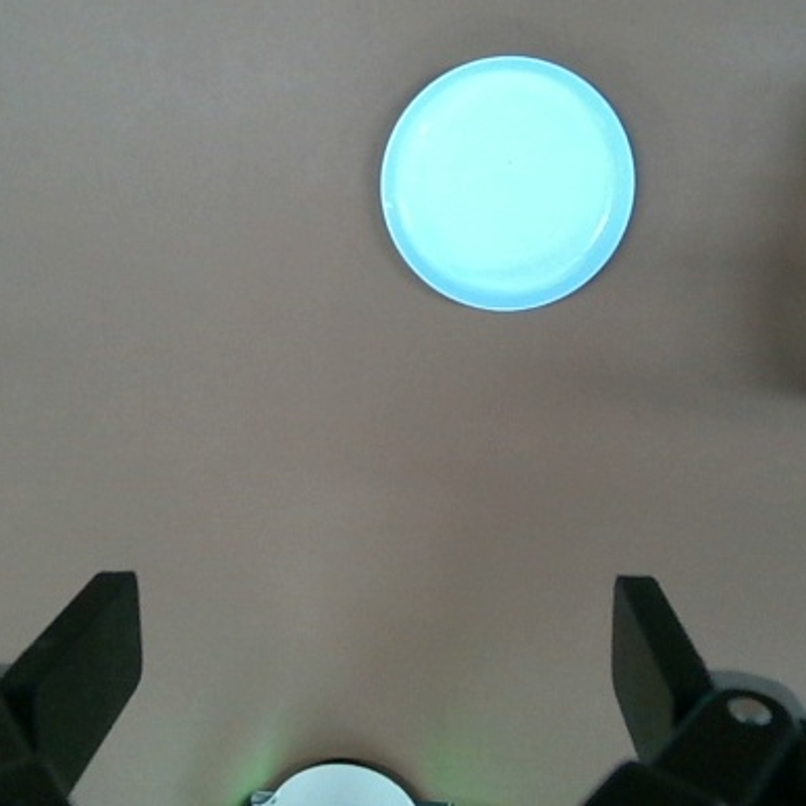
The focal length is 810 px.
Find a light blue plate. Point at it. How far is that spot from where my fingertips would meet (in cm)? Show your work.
Where the fingertips would meet: pixel (375, 620), depth ~ 16.4 cm
Light blue plate: pixel (509, 173), depth ~ 60.0 cm
Ahead = object depth - fingertip depth = 60.0 - 16.4 = 43.6 cm
Right of the fingertips ~ 7.3 cm
Down from the fingertips ~ -16.8 cm
Straight-line distance = sqrt(ahead**2 + right**2 + down**2) = sqrt(43.6**2 + 7.3**2 + (-16.8)**2) = 47.3 cm
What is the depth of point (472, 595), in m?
0.68
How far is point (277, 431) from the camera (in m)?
0.66
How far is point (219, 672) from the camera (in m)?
0.71
